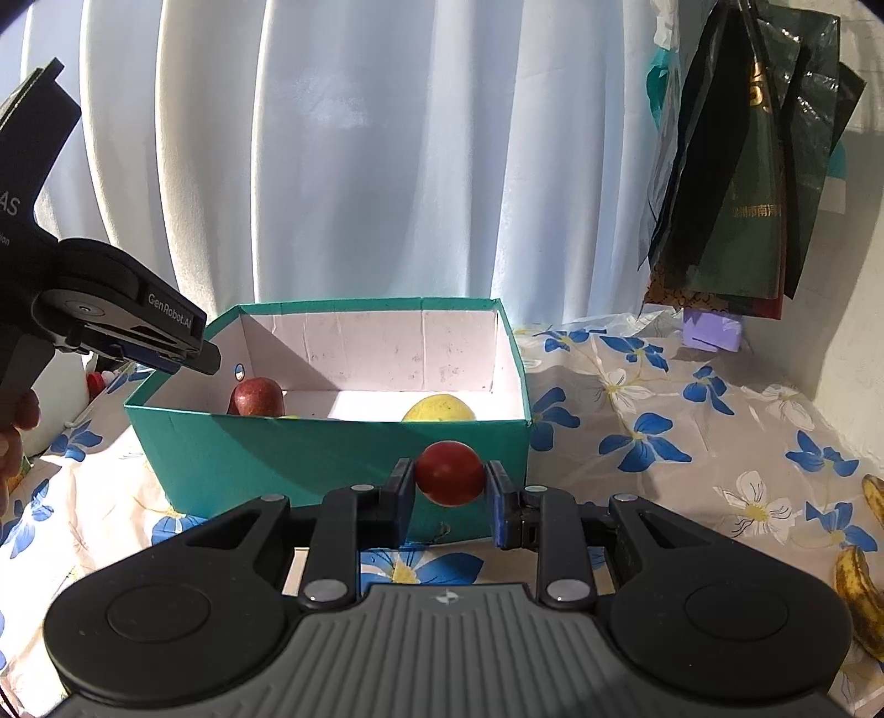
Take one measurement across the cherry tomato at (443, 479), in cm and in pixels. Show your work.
Actual size ≈ 2.2 cm
Opposite edges: (427, 497), (473, 450)
Apparent size = √((473 - 427)² + (497 - 450)²) = 66 px
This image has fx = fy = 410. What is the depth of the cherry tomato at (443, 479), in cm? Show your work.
Depth = focal length × actual size / apparent size = 410 × 2.2 / 66 = 13.7 cm
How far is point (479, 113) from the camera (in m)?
0.460
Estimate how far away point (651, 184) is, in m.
0.408
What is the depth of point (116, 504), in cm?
27.7
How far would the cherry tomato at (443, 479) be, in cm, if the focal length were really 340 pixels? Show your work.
Depth = focal length × actual size / apparent size = 340 × 2.2 / 66 = 11.3 cm
